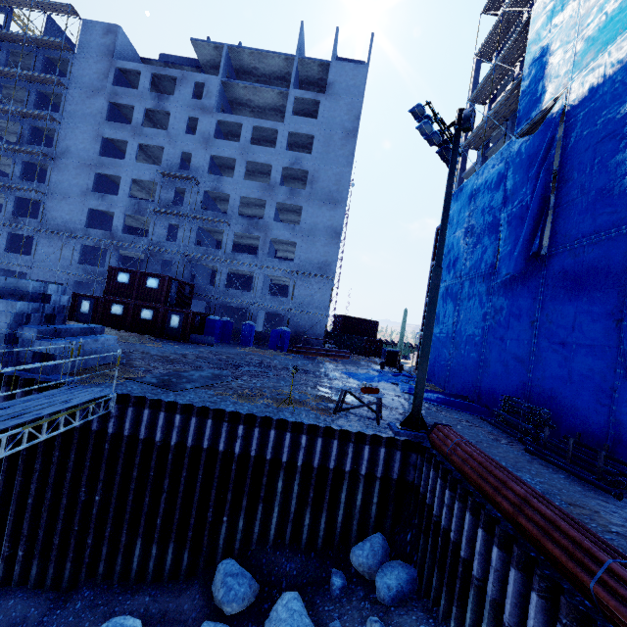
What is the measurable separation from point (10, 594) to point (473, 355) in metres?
21.9

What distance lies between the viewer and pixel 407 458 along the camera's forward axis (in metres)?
9.93

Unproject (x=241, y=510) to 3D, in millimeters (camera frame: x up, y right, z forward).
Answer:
(-6120, -2232, 9719)

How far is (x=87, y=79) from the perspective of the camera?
34531 millimetres

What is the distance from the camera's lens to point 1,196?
3725 cm

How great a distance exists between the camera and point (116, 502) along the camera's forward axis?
31.9 feet

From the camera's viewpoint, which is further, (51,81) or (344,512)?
(51,81)

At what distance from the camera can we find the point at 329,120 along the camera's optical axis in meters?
34.6

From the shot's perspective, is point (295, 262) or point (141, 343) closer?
point (141, 343)

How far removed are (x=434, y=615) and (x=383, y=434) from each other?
14.1ft

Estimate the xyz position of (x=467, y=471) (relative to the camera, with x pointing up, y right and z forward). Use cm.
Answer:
(-362, 353, 718)

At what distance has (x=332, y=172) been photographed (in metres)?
34.4

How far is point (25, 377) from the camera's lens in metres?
10.1

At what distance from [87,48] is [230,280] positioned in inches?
1159

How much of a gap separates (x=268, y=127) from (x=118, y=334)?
87.2ft

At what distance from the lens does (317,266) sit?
34.0 m

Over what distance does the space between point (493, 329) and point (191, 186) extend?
32258 mm

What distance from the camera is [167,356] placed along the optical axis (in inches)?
706

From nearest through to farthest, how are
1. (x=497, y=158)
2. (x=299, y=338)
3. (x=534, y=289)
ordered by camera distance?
(x=534, y=289) → (x=497, y=158) → (x=299, y=338)

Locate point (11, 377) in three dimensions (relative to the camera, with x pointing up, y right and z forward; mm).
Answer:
(-2020, -9513, 9867)

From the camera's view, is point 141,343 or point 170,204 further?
point 170,204

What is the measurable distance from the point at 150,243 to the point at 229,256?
28.1 ft

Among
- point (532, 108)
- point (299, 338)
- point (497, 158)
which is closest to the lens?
point (532, 108)
